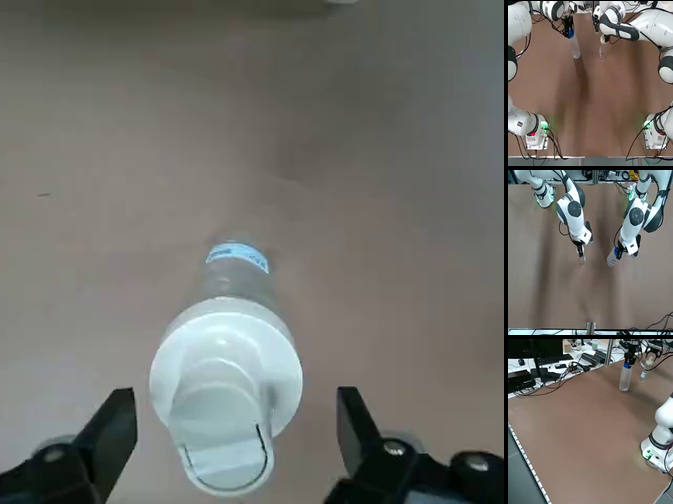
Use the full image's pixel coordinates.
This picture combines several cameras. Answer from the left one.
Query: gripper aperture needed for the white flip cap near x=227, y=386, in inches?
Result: Around 2.2in, I'd say.
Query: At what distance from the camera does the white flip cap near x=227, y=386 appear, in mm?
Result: Depth: 119mm.
